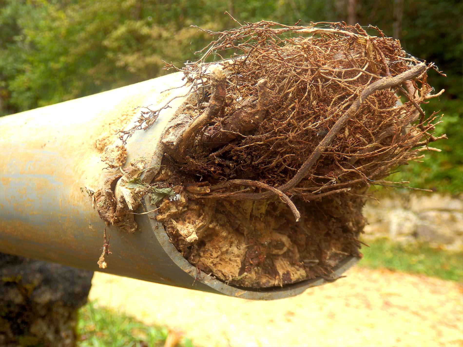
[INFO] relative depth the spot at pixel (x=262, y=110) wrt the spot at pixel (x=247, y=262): -6.1 cm
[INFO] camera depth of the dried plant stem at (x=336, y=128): 37.1 cm
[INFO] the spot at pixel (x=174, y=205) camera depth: 39.6 cm
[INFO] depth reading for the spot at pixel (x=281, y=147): 40.8 cm
